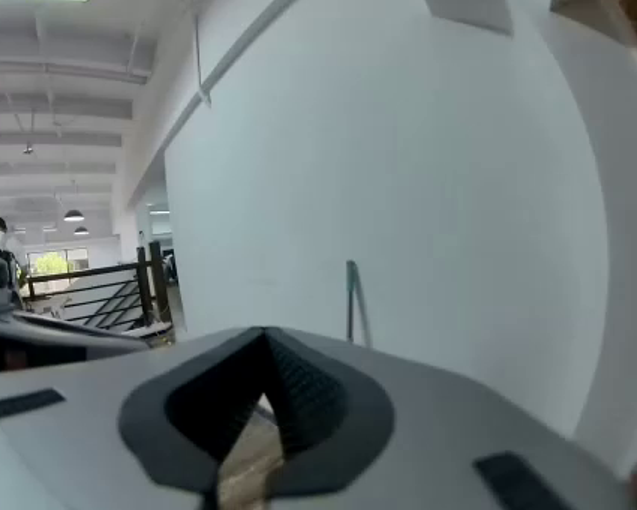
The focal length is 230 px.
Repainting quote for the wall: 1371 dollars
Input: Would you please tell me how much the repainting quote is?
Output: 1371 dollars
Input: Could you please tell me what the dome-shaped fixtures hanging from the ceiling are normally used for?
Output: They are normally used to light the space below them.
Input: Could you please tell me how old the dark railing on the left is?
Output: Sorry, the photo can't tell me its age.
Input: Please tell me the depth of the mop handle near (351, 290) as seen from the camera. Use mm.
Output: approx. 735 mm
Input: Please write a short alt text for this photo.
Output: A wide-angle view past a grey and black gripper towards a plain white wall, with a railing and a bright room on the left.
